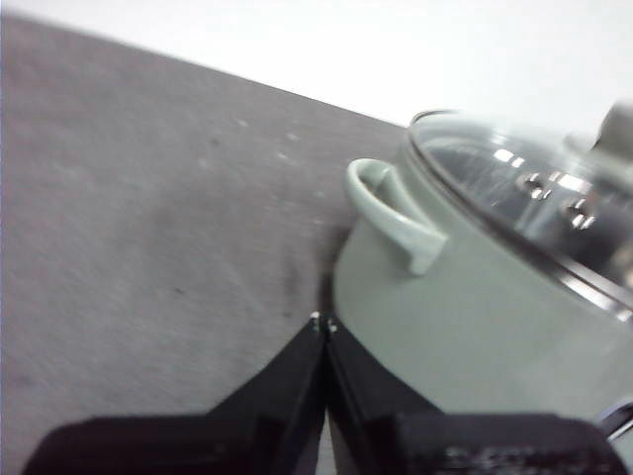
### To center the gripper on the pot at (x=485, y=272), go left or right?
right

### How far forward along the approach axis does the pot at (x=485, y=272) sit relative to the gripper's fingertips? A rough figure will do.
6 cm

